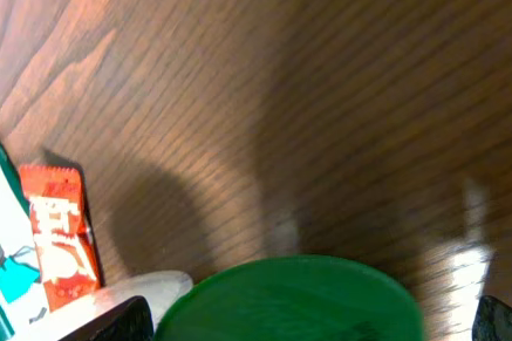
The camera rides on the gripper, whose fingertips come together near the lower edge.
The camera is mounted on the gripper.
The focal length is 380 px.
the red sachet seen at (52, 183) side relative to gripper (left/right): left
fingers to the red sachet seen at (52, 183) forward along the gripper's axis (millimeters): 97
